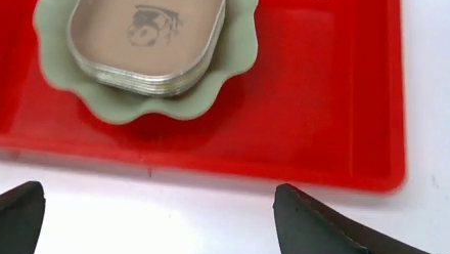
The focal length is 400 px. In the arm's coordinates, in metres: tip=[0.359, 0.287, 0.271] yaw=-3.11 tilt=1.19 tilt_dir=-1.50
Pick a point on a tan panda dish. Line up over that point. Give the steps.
Tan panda dish: at (148, 13)
Going straight down, the gripper lands at: (194, 243)
Error right in the image ≈ -0.045 m
Error up in the image ≈ 0.236 m
Image right, in the arm's axes = (cos(yaw), sin(yaw)) = (cos(-3.11), sin(-3.11)) = (-1.000, -0.032)
Image up, in the arm's axes = (-sin(yaw), cos(yaw)) = (0.032, -1.000)
Move = error right * image right + error up * image up = -0.045 * (-1.000, -0.032) + 0.236 * (0.032, -1.000) = (0.053, -0.235) m
New position = tip + move = (0.359, 0.287) + (0.053, -0.235) = (0.412, 0.052) m
Length of the move = sqrt(0.053^2 + (-0.235)^2) = 0.241 m
Lined up before the move (within 0.02 m)? 0.241 >= 0.02, so no
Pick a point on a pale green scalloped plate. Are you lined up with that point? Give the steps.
Pale green scalloped plate: at (115, 106)
Going straight down, the gripper lands at: (194, 243)
Error right in the image ≈ -0.072 m
Error up in the image ≈ 0.125 m
Image right, in the arm's axes = (cos(yaw), sin(yaw)) = (cos(-3.11), sin(-3.11)) = (-1.000, -0.032)
Image up, in the arm's axes = (-sin(yaw), cos(yaw)) = (0.032, -1.000)
Move = error right * image right + error up * image up = -0.072 * (-1.000, -0.032) + 0.125 * (0.032, -1.000) = (0.076, -0.123) m
New position = tip + move = (0.359, 0.287) + (0.076, -0.123) = (0.435, 0.164) m
Length of the move = sqrt(0.076^2 + (-0.123)^2) = 0.145 m
Lined up (within 0.02 m)? 0.145 >= 0.02, so no
